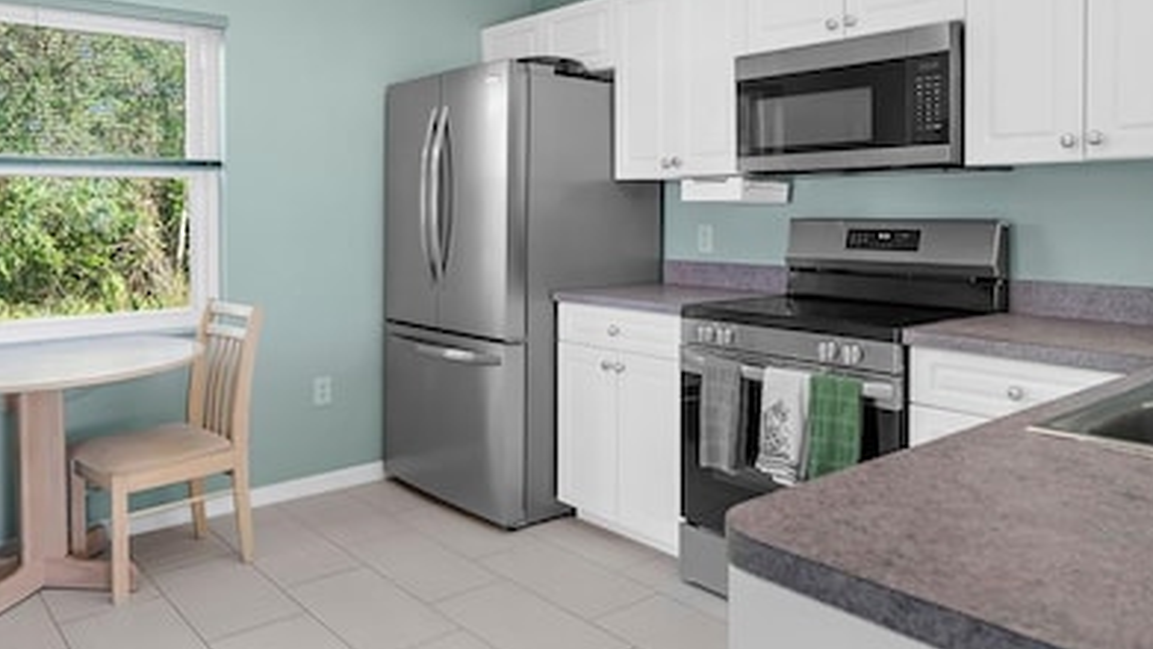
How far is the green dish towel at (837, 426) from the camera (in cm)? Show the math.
Edges: (835, 373), (830, 473)
Actual size: about 28.7 cm
Apparent size = sqrt((835 - 830)^2 + (473 - 373)^2) = 100 px
Focal length: about 910 px
Distance = focal length * actual size / apparent size = 910 * 28.7 / 100 = 261.2 cm
